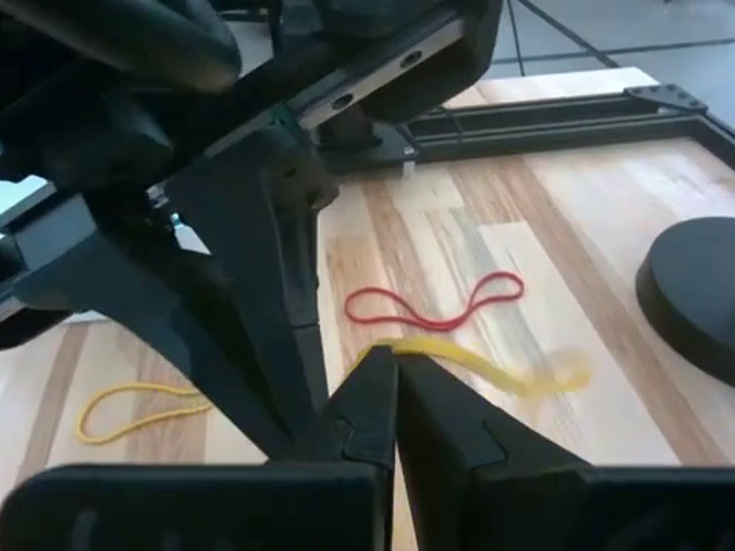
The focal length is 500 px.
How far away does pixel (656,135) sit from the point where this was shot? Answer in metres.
0.532m
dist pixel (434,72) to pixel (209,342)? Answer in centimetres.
9.7cm
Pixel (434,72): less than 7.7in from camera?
Yep
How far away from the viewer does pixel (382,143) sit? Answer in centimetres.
48.2cm
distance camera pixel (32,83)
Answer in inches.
4.0in
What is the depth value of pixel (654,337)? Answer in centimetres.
34.3cm
